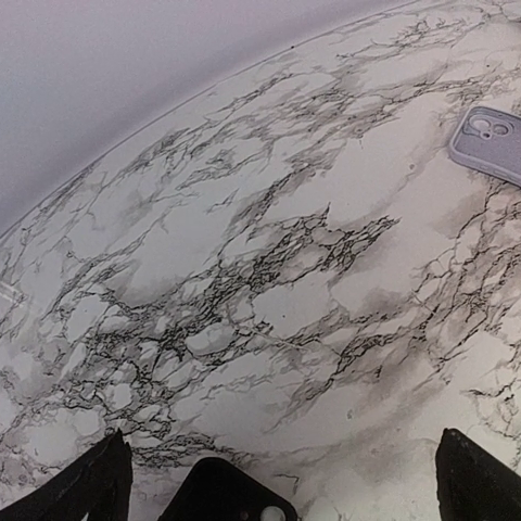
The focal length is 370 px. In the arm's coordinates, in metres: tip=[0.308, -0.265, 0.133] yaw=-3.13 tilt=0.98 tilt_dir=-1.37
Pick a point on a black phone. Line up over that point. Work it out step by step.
Black phone: at (215, 493)
Going straight down, the gripper lands at: (342, 457)
Error right in the picture ≈ -0.080 m
Error up in the picture ≈ -0.023 m
Picture right, in the arm's axes = (cos(yaw), sin(yaw)) = (cos(-3.13), sin(-3.13)) = (-1.000, -0.012)
Picture up, in the arm's axes = (-sin(yaw), cos(yaw)) = (0.012, -1.000)
Move = error right × picture right + error up × picture up = -0.080 × (-1.000, -0.012) + (-0.023) × (0.012, -1.000) = (0.080, 0.024) m
Goal = tip + move = (0.308, -0.265) + (0.080, 0.024) = (0.388, -0.241) m
Length of the move = √(0.080² + 0.024²) = 0.084 m
Lined up before the move (within 0.02 m)? 0.084 ≥ 0.02, so no
